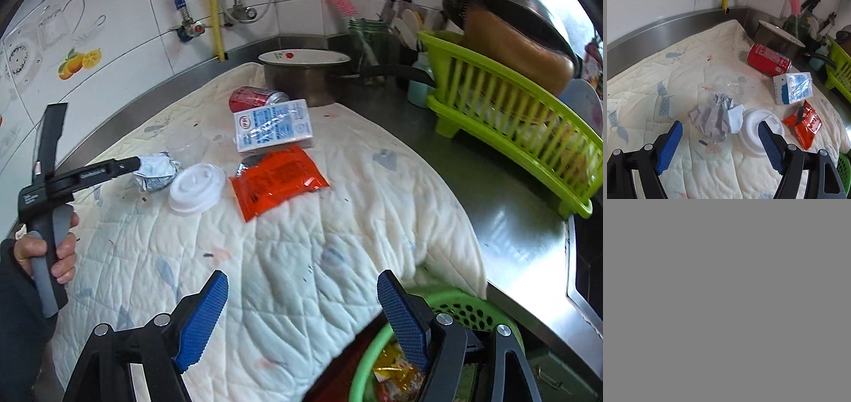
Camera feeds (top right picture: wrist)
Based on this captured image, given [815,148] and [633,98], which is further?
[815,148]

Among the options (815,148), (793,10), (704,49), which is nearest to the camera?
(815,148)

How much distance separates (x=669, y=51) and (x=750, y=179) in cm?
28.3

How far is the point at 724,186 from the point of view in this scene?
5.64 inches

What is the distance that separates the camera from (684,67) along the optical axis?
261 mm

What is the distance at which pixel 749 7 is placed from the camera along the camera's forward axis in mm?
416

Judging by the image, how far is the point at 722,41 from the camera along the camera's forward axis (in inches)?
13.70

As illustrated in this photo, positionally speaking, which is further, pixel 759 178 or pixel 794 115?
pixel 794 115

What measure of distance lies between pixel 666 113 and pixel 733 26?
360mm

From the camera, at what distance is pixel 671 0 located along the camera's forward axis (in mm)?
163

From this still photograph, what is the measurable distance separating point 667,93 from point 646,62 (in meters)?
0.075

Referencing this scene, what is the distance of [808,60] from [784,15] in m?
0.243

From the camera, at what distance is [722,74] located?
27.8 cm

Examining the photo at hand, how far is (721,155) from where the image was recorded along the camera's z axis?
0.172 metres

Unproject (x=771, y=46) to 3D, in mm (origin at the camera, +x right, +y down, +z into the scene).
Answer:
(133, -157, 325)

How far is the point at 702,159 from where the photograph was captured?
0.530ft

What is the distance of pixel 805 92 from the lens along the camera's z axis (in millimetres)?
245

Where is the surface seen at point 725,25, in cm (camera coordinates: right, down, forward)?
(-0.9, -23.9, 33.8)

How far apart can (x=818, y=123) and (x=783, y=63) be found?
6.46 inches

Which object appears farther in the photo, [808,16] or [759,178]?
[808,16]

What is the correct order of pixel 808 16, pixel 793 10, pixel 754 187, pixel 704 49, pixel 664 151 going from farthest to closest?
pixel 808 16
pixel 793 10
pixel 704 49
pixel 754 187
pixel 664 151

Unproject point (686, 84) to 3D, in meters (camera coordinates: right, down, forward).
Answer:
(-0.087, -0.031, 0.238)

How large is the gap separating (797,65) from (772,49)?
0.168m
